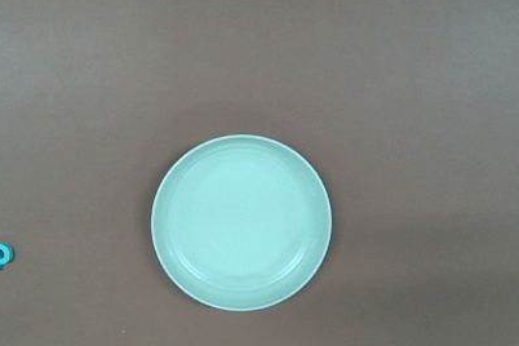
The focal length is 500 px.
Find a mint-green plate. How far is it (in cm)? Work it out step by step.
Location: (240, 217)
Endpoints: (151, 222), (331, 222)
Apparent span = 331 - 151 = 180 px
True span ≈ 19.8 cm
Distance from the camera = focal length * true span / apparent span = 500 * 19.8 / 180 = 55.0 cm
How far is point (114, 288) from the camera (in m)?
0.588
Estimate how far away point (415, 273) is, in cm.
58.7
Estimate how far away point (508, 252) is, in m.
0.584
